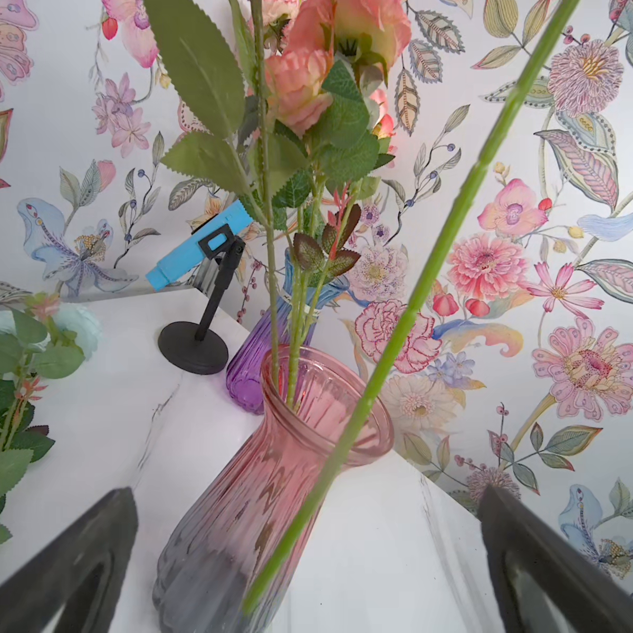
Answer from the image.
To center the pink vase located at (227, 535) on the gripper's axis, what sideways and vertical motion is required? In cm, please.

left: 5.6, down: 15.2

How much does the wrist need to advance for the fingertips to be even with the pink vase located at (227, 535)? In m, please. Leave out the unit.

0.090

